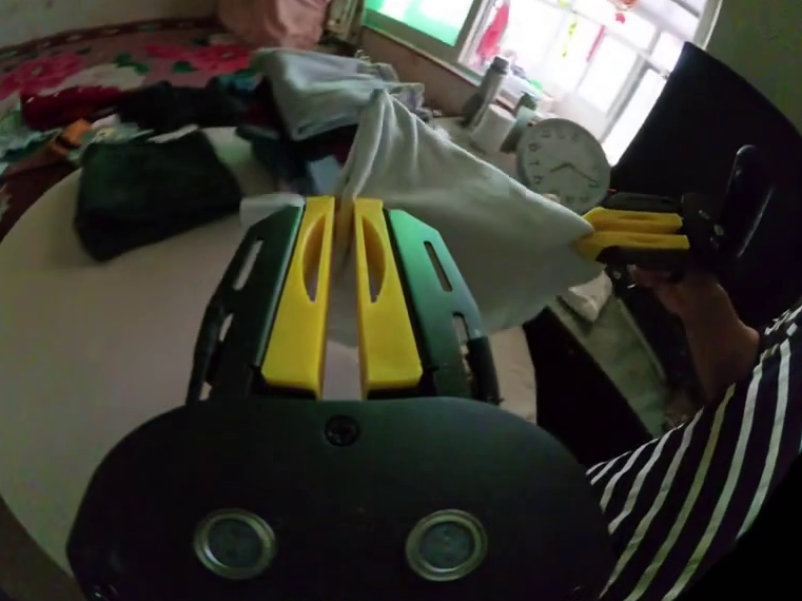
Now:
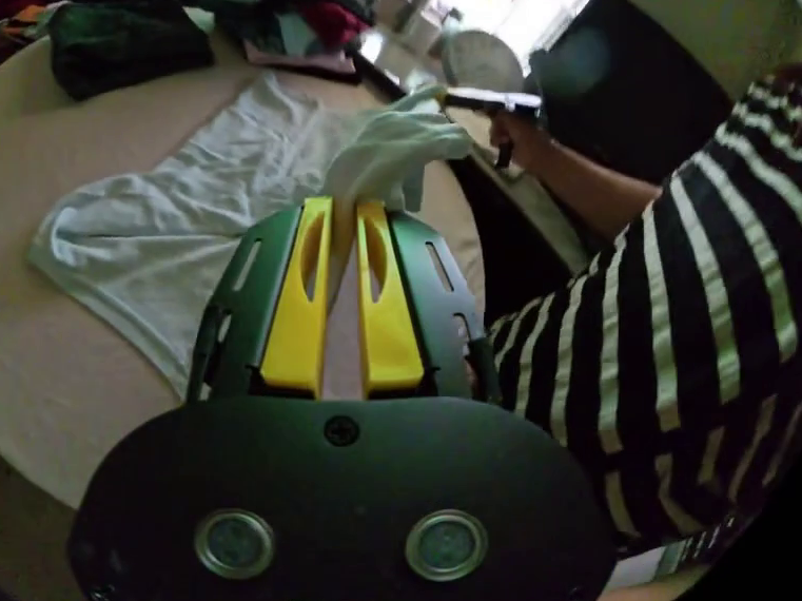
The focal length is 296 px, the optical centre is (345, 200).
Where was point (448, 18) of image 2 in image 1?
[520, 107]
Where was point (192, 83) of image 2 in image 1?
[218, 240]
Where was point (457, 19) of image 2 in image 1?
[531, 107]
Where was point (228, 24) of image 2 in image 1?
[264, 155]
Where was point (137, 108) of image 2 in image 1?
[158, 274]
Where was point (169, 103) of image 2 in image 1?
[190, 269]
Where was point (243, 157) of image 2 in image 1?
hidden
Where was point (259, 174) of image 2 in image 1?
hidden
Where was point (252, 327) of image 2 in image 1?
on the gripper
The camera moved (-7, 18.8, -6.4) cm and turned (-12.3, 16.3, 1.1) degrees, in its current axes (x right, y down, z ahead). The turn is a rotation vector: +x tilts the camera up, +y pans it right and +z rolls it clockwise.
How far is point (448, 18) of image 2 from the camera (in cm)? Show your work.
In image 1: (520, 107)
Lens distortion: too large to triangulate
Estimated depth ≈ 100.1 cm
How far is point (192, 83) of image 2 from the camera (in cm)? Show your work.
In image 1: (218, 240)
Lens distortion: too large to triangulate
Estimated depth ≈ 47.1 cm
